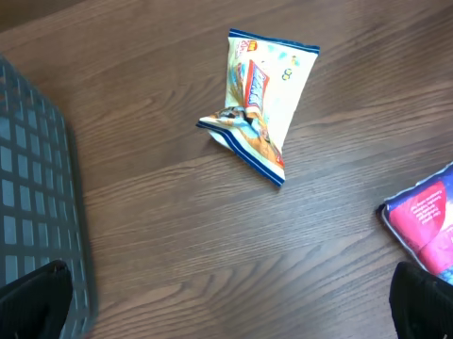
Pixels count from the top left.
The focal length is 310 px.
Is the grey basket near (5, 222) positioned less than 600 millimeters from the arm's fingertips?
Yes

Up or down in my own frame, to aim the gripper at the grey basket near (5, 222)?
Down

